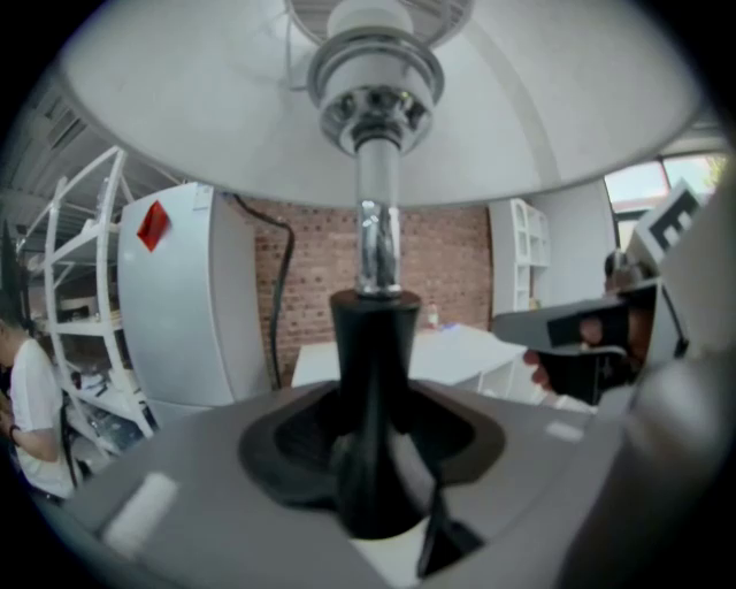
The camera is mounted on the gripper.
| lens-to-black lamp stem at (374, 368) distance | 2.7 inches. |
| sensor-to-point at (239, 236) distance | 27.7 inches. |
| deeper of the point at (367, 285) and the point at (252, 252) | The point at (252, 252). |
| depth margin the point at (458, 251) over the point at (309, 304) | 12.3 inches. |
